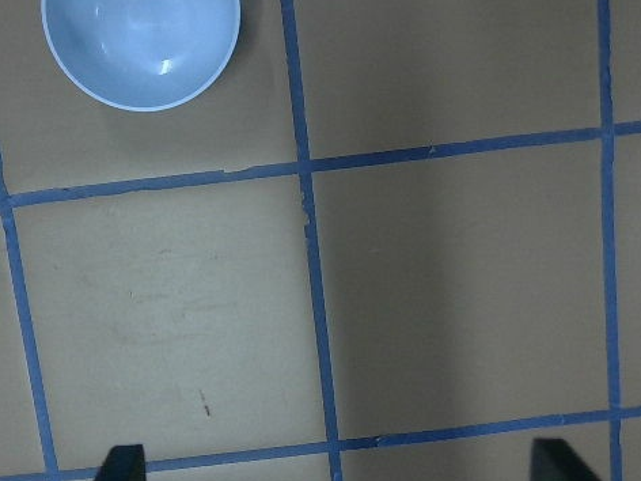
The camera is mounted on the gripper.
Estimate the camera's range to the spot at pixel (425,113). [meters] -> Around 0.501m.
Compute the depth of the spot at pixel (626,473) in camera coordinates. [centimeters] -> Depth: 56.3cm.
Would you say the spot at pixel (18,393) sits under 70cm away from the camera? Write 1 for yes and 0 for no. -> 1
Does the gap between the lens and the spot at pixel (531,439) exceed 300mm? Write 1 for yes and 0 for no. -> 1
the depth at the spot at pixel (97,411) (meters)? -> Somewhere near 0.526m.
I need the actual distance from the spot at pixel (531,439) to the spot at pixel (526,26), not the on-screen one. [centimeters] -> My estimate is 34.1cm.
